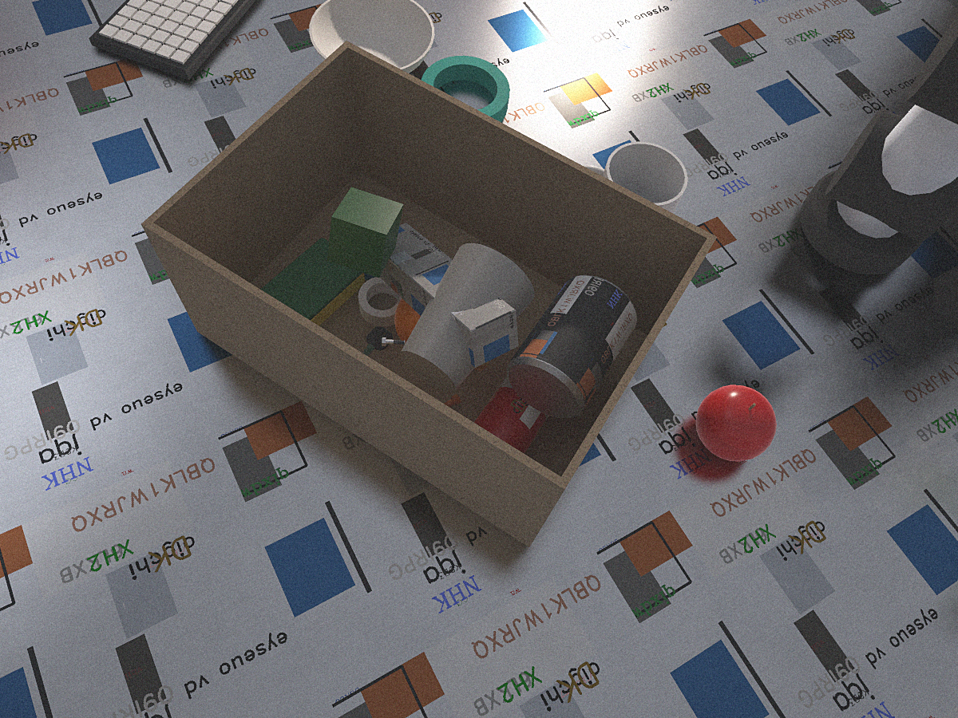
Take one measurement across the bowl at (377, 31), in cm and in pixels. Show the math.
Real size: about 14.7 cm
Edges: (311, 21), (433, 40)
Apparent size = sqrt((433 - 311)^2 + (40 - 21)^2) = 123 px
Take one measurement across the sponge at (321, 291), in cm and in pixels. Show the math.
Real size: about 6.4 cm
Edges: (293, 261), (337, 308)
Apparent size = sqrt((337 - 293)^2 + (308 - 261)^2) = 64 px
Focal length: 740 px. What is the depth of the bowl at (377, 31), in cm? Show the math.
Distance from the camera = focal length * real size / apparent size = 740 * 14.7 / 123 = 88.4 cm
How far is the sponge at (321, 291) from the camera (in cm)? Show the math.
Distance from the camera = focal length * real size / apparent size = 740 * 6.4 / 64 = 74.0 cm
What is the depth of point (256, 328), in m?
0.608
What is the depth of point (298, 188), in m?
0.734
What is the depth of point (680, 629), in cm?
62.9
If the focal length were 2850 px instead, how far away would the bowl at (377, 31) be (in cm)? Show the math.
Distance from the camera = focal length * real size / apparent size = 2850 * 14.7 / 123 = 340.6 cm
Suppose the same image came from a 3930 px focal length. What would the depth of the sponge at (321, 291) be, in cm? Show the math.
Distance from the camera = focal length * real size / apparent size = 3930 * 6.4 / 64 = 393.0 cm
